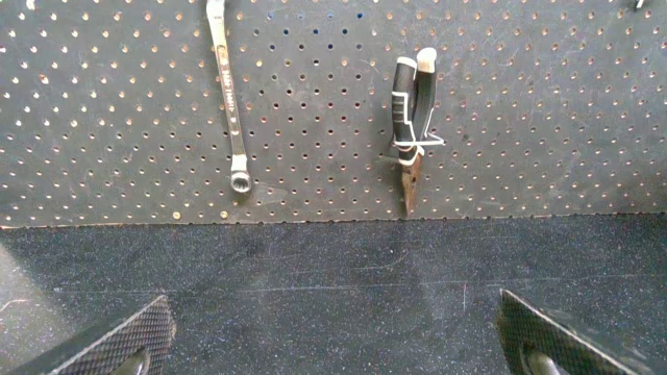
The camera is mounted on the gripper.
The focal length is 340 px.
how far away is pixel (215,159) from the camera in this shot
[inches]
13.6 inches
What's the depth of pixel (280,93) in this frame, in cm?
31.8 centimetres
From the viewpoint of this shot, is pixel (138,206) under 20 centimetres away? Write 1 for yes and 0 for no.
0
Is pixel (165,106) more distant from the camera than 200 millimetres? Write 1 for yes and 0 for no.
1
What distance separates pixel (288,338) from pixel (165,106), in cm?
23.7 centimetres
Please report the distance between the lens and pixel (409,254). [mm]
334 millimetres
